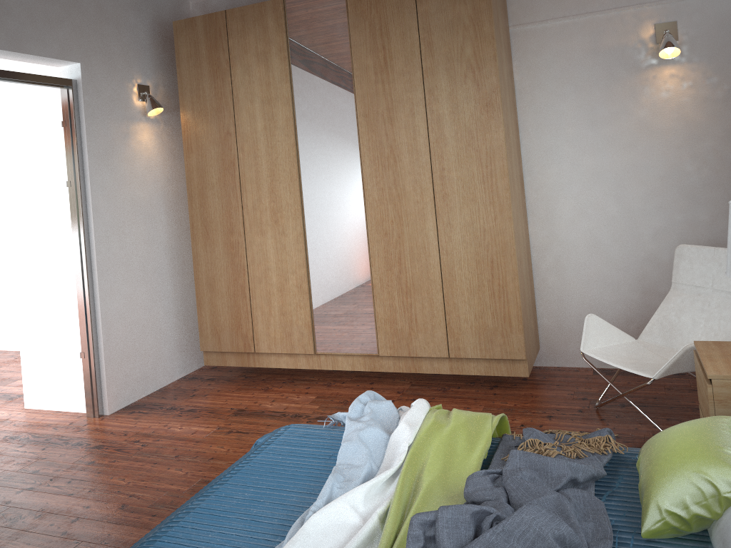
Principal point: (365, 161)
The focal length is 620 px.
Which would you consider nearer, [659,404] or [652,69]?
[659,404]

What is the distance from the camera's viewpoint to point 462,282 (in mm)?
3591

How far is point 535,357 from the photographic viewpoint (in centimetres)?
380

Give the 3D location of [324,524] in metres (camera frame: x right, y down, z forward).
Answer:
(-0.11, 1.01, 1.73)

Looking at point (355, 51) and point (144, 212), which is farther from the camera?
point (144, 212)

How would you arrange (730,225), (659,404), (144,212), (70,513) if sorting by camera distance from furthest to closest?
(144,212)
(659,404)
(70,513)
(730,225)

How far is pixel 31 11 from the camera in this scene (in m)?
3.59

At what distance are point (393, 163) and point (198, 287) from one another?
1660mm

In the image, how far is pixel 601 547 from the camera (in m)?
1.47

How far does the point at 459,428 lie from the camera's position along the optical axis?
2.23 m

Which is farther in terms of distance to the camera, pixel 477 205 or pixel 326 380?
pixel 326 380

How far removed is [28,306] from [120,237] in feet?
2.50

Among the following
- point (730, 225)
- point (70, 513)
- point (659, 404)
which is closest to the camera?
point (730, 225)

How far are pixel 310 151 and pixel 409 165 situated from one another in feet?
2.20

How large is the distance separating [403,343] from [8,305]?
13.6 feet

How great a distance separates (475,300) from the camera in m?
3.56

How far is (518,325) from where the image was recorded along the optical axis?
3474mm

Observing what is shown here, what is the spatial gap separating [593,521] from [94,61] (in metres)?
3.68

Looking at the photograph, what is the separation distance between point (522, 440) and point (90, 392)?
2804 mm

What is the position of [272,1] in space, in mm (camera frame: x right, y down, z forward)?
(-603, -1032, 4034)

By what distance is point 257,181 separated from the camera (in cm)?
409

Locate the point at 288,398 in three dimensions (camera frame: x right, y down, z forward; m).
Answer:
(-0.48, 1.47, 3.84)

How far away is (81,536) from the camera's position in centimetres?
248
